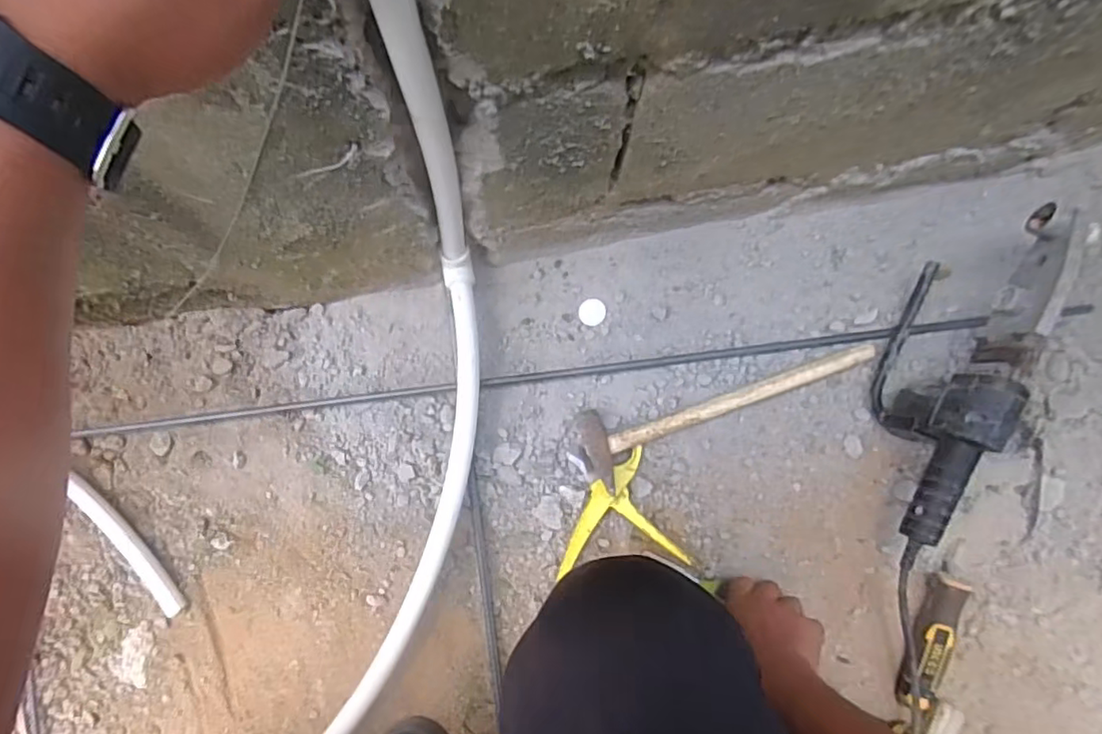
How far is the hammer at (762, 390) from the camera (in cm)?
67.1
